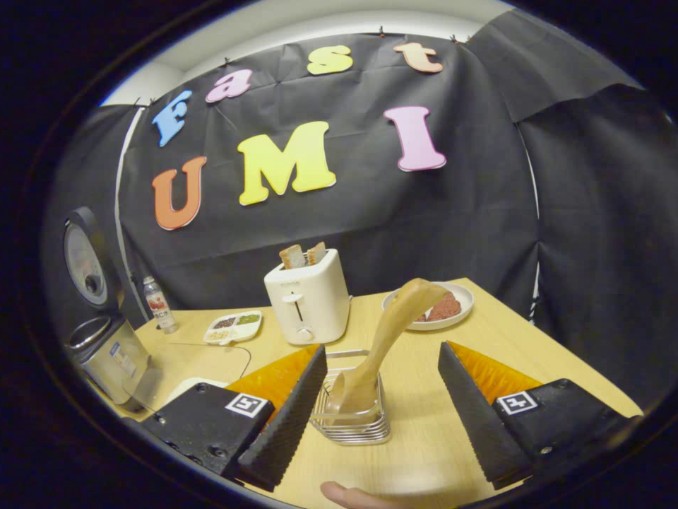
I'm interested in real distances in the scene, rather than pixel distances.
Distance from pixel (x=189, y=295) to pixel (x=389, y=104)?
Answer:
~44 inches
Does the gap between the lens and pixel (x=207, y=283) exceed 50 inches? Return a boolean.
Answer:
false
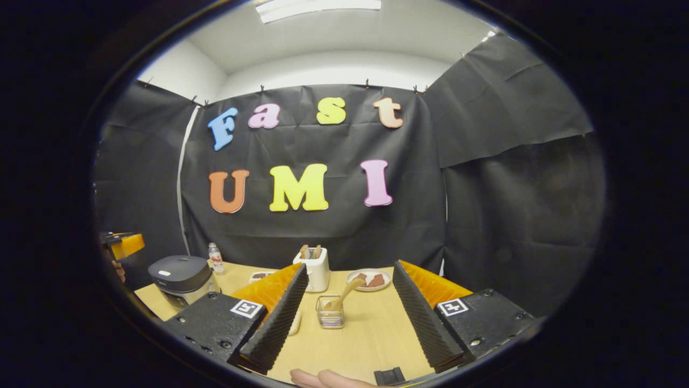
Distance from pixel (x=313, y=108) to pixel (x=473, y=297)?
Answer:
~50 inches
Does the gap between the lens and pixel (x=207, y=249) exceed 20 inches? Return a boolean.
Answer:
true
